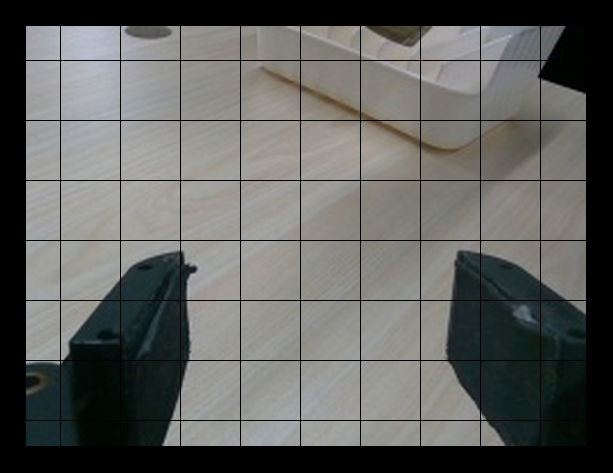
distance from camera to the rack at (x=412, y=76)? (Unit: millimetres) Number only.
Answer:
358
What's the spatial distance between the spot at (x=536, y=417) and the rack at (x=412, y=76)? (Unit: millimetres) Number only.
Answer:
320
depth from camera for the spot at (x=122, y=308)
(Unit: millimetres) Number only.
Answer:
76
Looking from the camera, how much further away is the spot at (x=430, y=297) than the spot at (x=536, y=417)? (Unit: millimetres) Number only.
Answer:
186
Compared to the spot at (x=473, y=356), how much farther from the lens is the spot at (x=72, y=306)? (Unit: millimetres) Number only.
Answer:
131
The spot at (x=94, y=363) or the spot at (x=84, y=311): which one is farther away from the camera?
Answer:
spot at (x=84, y=311)
